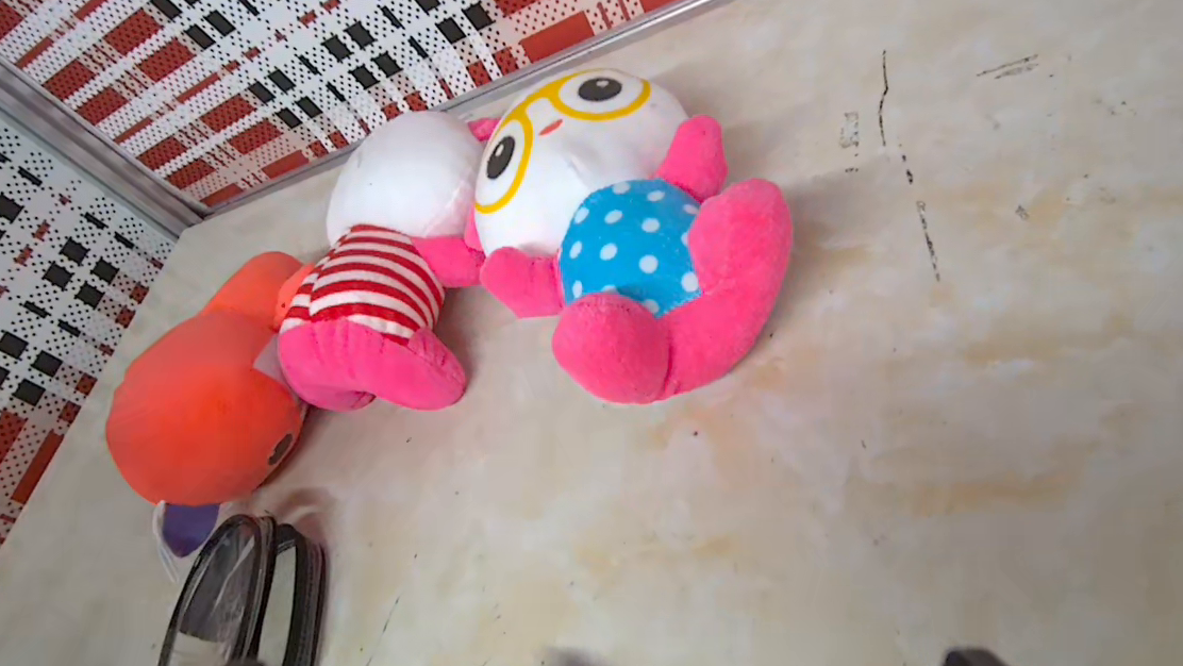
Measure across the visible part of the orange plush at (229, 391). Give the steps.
Actual size ≈ 9.7 cm
Edge pixels: (174, 327), (285, 456)
Size in the image = √((285 - 174)² + (456 - 327)²) = 170 px
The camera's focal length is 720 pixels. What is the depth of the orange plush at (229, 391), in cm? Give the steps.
Depth = focal length · actual size / size in the image = 720 · 9.7 / 170 = 41.1 cm
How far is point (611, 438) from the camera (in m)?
0.343
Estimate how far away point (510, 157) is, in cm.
36.0
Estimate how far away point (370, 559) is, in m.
0.384
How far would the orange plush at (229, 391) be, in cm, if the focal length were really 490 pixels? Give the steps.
Depth = focal length · actual size / size in the image = 490 · 9.7 / 170 = 28.0 cm
